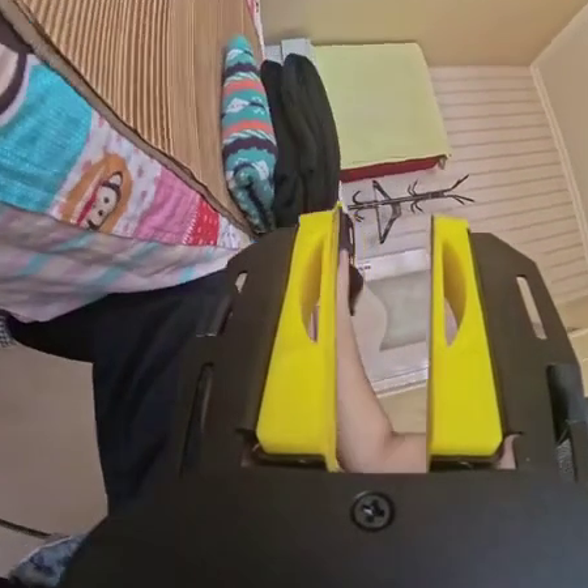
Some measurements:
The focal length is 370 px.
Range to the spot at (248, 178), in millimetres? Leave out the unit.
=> 654
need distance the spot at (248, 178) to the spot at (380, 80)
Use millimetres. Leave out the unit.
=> 2137
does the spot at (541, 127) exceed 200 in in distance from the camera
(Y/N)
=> N
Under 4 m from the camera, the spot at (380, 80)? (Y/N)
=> Y
